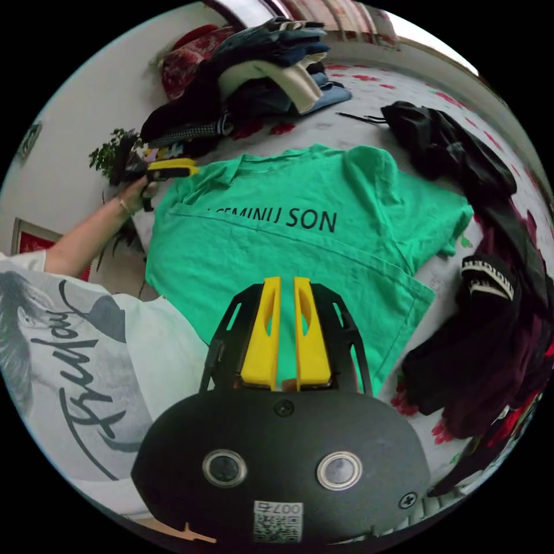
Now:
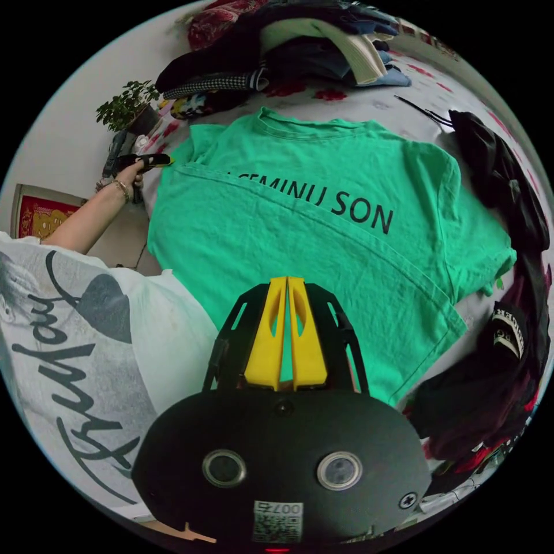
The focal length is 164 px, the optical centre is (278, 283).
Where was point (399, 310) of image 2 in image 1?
[356, 291]
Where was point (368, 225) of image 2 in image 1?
[316, 228]
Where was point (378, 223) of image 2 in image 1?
[325, 225]
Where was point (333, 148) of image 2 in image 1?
[286, 175]
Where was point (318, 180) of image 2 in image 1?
[275, 203]
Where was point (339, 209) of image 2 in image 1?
[292, 221]
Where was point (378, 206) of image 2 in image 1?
[324, 212]
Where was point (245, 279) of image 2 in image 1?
[226, 289]
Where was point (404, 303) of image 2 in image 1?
[360, 284]
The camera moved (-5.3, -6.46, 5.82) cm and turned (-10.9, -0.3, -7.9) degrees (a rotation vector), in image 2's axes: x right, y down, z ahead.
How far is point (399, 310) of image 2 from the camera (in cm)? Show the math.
Same point in image 1: (356, 291)
Lens distortion: too large to triangulate
Depth ≈ 22.9 cm
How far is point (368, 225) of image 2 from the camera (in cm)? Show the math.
Same point in image 1: (316, 228)
Lens distortion: too large to triangulate
Depth ≈ 25.2 cm
